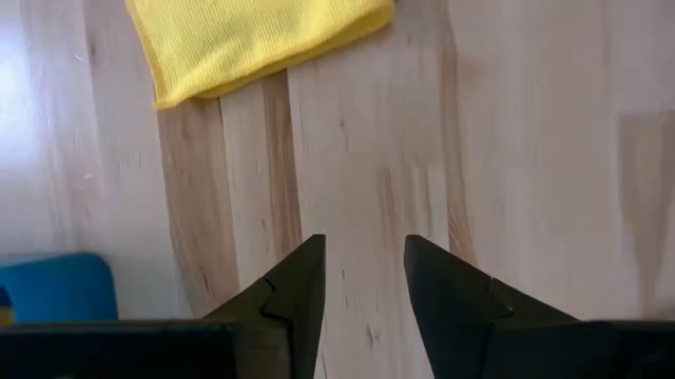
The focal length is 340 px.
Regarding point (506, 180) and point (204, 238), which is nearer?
point (506, 180)

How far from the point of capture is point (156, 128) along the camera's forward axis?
215 mm

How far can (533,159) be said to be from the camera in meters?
0.189

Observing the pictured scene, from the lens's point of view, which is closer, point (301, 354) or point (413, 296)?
point (301, 354)

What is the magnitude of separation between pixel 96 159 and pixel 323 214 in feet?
0.508

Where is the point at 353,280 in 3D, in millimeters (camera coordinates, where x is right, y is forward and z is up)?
(8, 206, -53)

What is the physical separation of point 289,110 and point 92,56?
0.136 meters

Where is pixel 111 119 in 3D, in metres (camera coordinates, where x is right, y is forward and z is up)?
(-0.148, 0.219, 0.047)

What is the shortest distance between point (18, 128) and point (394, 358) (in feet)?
0.949

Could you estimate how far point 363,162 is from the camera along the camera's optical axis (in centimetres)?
20.1

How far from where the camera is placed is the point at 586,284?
19.0 centimetres

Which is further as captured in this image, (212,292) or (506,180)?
(212,292)

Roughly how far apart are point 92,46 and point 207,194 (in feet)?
0.398

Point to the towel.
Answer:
(253, 38)

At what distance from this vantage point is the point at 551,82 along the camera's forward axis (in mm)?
185

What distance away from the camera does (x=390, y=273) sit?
0.203 meters

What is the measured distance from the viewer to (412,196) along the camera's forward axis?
0.199 m

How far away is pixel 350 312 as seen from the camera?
0.208 meters
